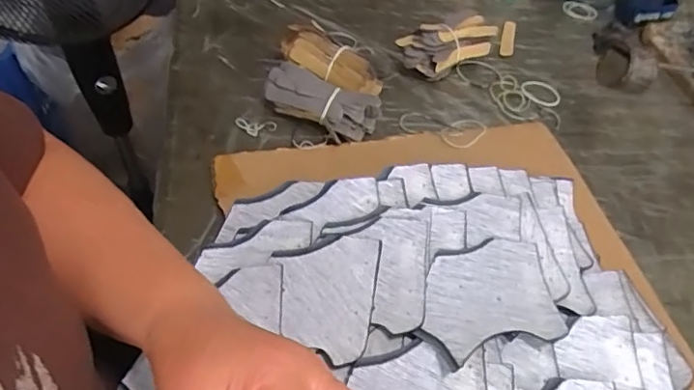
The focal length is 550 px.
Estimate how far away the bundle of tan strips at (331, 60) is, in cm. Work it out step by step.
Endpoints: (283, 36), (381, 90)
Actual span ≈ 12.4 cm
Apparent span = √((381 - 283)² + (90 - 36)²) = 112 px
Depth = focal length × actual span / apparent span = 550 × 12.4 / 112 = 60.9 cm
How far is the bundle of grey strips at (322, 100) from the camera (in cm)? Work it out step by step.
Endpoints: (265, 80), (376, 124)
Actual span ≈ 12.5 cm
Apparent span = √((376 - 265)² + (124 - 80)²) = 119 px
Depth = focal length × actual span / apparent span = 550 × 12.5 / 119 = 57.8 cm
